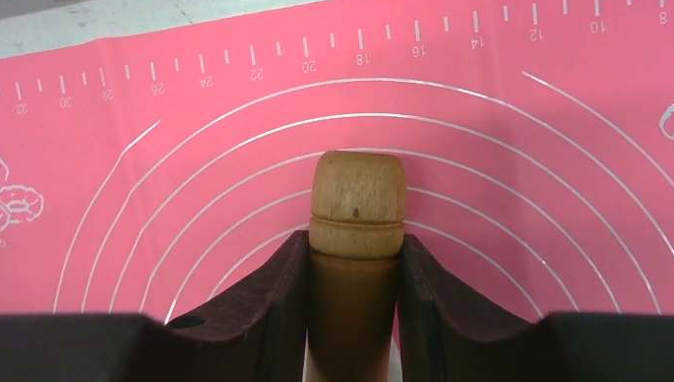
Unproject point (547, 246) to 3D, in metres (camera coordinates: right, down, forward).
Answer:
(0.072, 0.019, 0.141)

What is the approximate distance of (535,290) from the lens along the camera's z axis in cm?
14.3

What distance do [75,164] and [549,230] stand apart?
17.7 centimetres

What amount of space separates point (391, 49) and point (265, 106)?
4.8 centimetres

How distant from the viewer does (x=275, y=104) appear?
0.502 feet

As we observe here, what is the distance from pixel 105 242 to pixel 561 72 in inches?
6.99

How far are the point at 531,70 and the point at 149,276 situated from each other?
0.520 feet

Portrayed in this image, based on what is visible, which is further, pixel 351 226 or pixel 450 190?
pixel 450 190

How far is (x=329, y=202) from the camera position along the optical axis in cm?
12.0

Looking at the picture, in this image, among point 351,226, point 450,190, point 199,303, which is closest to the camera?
point 351,226

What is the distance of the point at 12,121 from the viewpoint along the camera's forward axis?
173mm

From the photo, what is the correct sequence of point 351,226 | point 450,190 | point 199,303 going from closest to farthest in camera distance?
point 351,226, point 450,190, point 199,303

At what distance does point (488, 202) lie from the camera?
0.14 metres

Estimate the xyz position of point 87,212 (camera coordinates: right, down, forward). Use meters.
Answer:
(-0.097, 0.008, 0.172)

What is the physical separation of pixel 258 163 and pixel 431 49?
2.85 inches

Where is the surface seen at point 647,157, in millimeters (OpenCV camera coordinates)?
(101, -11, 132)

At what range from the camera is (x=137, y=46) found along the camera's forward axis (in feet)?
0.53

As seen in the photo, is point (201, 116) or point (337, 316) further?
point (201, 116)

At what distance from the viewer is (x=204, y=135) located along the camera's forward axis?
0.16m

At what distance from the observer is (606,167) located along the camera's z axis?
0.14 meters

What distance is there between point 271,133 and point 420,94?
5.4cm

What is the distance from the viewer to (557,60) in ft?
0.44

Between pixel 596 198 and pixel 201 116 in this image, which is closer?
pixel 596 198
